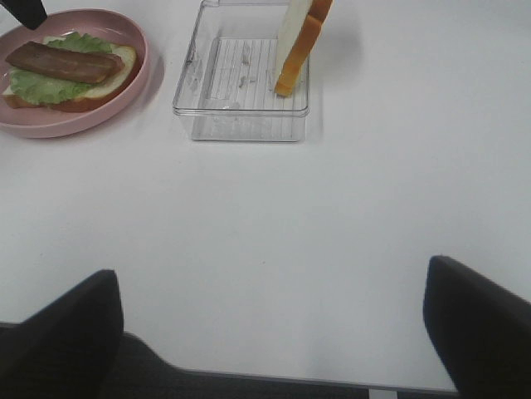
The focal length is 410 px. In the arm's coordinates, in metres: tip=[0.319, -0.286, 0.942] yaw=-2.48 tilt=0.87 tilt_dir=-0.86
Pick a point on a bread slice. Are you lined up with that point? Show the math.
Bread slice: pixel (299, 31)
Where the gripper would land if lowered vertically: (275, 366)
Offset right in the image ≈ 0.029 m
Offset up in the image ≈ 0.283 m
Image right, in the arm's axes = (cos(yaw), sin(yaw)) = (cos(-2.48), sin(-2.48)) = (-0.789, -0.614)
Image up, in the arm's axes = (-sin(yaw), cos(yaw)) = (0.614, -0.789)
Move = offset right · image right + offset up · image up = 0.029 · (-0.789, -0.614) + 0.283 · (0.614, -0.789) = (0.151, -0.241) m
New position = tip + move = (0.319, -0.286) + (0.151, -0.241) = (0.470, -0.527) m
Length of the move = √(0.151² + (-0.241)²) = 0.284 m
Lined up (within 0.02 m)? 0.284 ≥ 0.02, so no
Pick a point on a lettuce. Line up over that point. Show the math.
Lettuce: pixel (37, 89)
Where the gripper would land if lowered vertically: (275, 366)
Offset right in the image ≈ -0.246 m
Offset up in the image ≈ 0.274 m
Image right, in the arm's axes = (cos(yaw), sin(yaw)) = (cos(-2.48), sin(-2.48)) = (-0.789, -0.614)
Image up, in the arm's axes = (-sin(yaw), cos(yaw)) = (0.614, -0.789)
Move = offset right · image right + offset up · image up = -0.246 · (-0.789, -0.614) + 0.274 · (0.614, -0.789) = (0.362, -0.065) m
New position = tip + move = (0.319, -0.286) + (0.362, -0.065) = (0.681, -0.351) m
Length of the move = √(0.362² + (-0.065)²) = 0.368 m
Lined up already (within 0.02 m)? 0.368 ≥ 0.02, so no
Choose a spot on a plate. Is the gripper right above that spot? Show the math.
Plate: pixel (25, 122)
Where the gripper would land if lowered vertically: (275, 366)
Offset right in the image ≈ -0.264 m
Offset up in the image ≈ 0.247 m
Image right, in the arm's axes = (cos(yaw), sin(yaw)) = (cos(-2.48), sin(-2.48)) = (-0.789, -0.614)
Image up, in the arm's axes = (-sin(yaw), cos(yaw)) = (0.614, -0.789)
Move = offset right · image right + offset up · image up = -0.264 · (-0.789, -0.614) + 0.247 · (0.614, -0.789) = (0.360, -0.033) m
New position = tip + move = (0.319, -0.286) + (0.360, -0.033) = (0.679, -0.319) m
Length of the move = √(0.360² + (-0.033)²) = 0.362 m
Lined up (within 0.02 m)? 0.362 ≥ 0.02, so no
